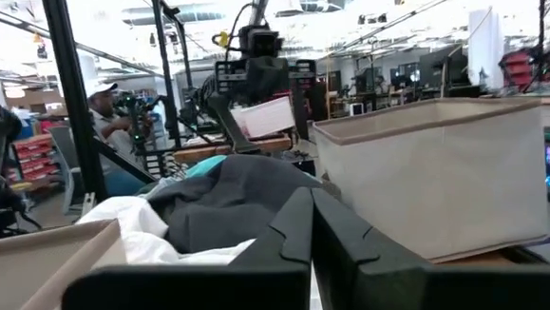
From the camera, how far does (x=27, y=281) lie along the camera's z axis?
0.18 m

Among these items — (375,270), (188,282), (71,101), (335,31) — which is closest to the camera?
(188,282)

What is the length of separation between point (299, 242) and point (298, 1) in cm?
585.8

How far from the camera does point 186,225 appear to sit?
1.168ft

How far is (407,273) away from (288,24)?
5.86 meters

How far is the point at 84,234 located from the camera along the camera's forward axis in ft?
0.59

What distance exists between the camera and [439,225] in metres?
0.45

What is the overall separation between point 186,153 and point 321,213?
6.981ft

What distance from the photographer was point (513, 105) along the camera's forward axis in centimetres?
41.8

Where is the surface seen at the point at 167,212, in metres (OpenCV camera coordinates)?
(-0.135, 0.072, 0.389)

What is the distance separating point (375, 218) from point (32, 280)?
38.9 centimetres

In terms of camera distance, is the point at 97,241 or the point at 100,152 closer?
the point at 97,241

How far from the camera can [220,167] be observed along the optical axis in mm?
453

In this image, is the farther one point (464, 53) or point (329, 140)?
point (464, 53)

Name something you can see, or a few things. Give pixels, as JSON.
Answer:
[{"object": "person", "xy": [104, 106]}]

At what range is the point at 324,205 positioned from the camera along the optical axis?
8.8cm

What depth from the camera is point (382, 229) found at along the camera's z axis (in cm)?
44.6

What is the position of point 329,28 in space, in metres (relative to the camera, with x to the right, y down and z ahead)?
(0.968, -2.266, 5.465)
